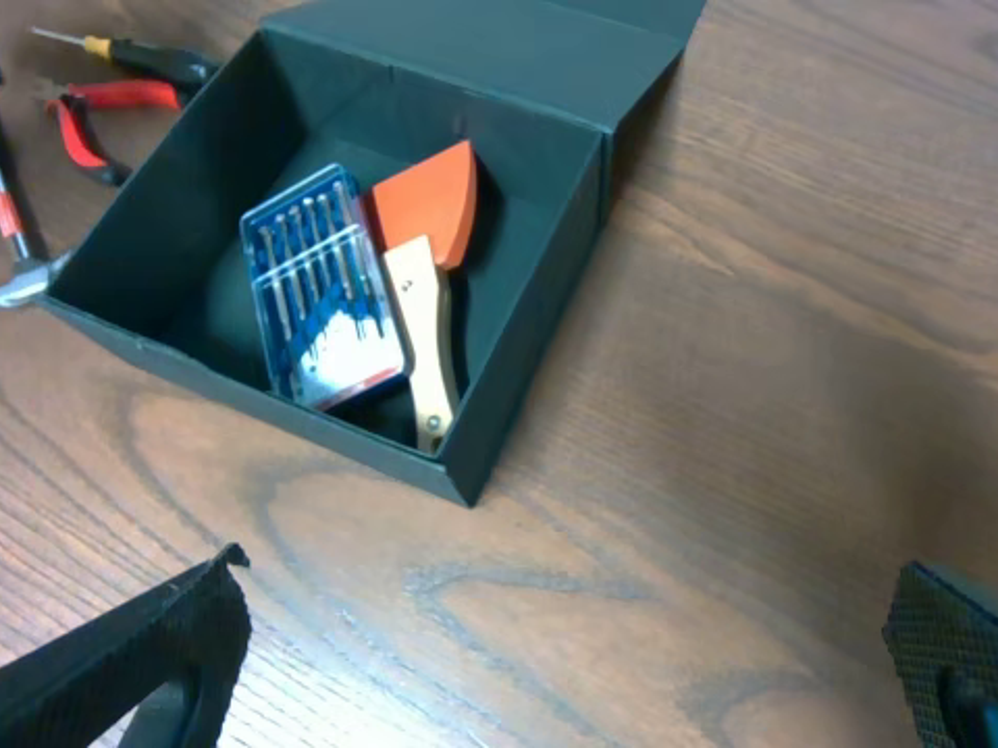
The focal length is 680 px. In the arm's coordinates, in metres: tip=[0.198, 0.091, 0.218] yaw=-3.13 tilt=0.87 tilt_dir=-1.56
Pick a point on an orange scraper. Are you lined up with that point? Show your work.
Orange scraper: at (427, 196)
Spot straight below the gripper: (563, 669)
Offset right in the picture: about -0.074 m
Offset up in the picture: about 0.234 m
Picture right, in the arm's axes = (cos(yaw), sin(yaw)) = (cos(-3.13), sin(-3.13)) = (-1.000, -0.012)
Picture up, in the arm's axes = (-sin(yaw), cos(yaw)) = (0.012, -1.000)
Move = offset right * picture right + offset up * picture up = -0.074 * (-1.000, -0.012) + 0.234 * (0.012, -1.000) = (0.077, -0.233) m
Goal = tip + move = (0.198, 0.091) + (0.077, -0.233) = (0.275, -0.142) m
Distance to move = sqrt(0.077^2 + (-0.233)^2) = 0.245 m
Lined up (within 0.02 m)? 0.245 >= 0.02, so no
